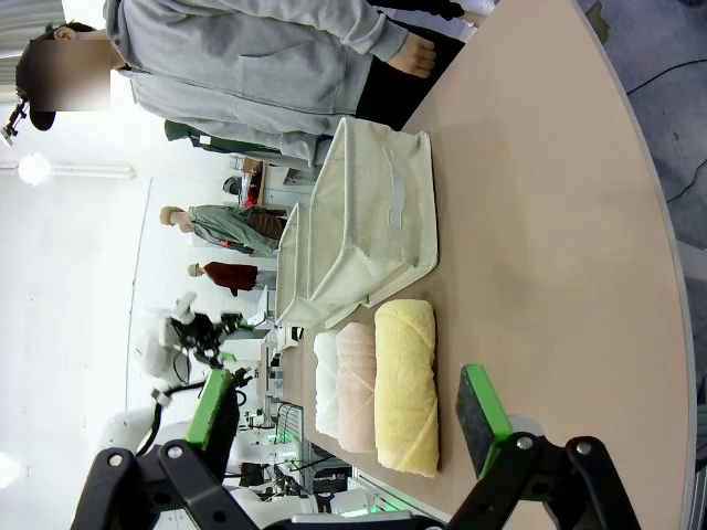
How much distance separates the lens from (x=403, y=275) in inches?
22.30

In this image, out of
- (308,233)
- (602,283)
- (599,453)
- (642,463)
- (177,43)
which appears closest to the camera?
(599,453)

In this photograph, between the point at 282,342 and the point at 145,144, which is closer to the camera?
the point at 282,342

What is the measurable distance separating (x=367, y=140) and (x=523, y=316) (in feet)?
1.057

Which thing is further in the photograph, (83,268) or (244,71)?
(83,268)

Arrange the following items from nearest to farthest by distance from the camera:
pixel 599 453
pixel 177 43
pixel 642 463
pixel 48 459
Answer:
pixel 599 453, pixel 642 463, pixel 177 43, pixel 48 459

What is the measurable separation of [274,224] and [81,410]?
157.09 inches

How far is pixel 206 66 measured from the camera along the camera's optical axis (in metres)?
0.630

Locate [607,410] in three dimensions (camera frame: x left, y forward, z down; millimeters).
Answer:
(-193, 253, 105)

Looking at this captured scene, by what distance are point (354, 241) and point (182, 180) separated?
5939 millimetres

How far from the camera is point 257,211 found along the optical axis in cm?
291.5

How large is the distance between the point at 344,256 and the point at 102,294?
554.5 cm

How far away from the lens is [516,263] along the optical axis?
1.243 feet

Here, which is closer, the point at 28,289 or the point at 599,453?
the point at 599,453

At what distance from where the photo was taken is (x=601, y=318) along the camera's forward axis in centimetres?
27.2

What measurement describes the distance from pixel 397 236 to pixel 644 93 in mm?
1133

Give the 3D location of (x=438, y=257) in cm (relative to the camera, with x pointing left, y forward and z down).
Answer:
(-11.1, 52.7, -2.0)

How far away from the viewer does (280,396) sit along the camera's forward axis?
298.5 cm

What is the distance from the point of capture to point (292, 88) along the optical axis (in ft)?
2.317

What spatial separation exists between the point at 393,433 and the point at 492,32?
0.514m

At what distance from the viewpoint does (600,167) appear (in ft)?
0.916

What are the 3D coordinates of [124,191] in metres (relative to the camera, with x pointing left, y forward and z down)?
(3.465, 5.259, -1.222)

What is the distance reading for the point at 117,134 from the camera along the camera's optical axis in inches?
167.97
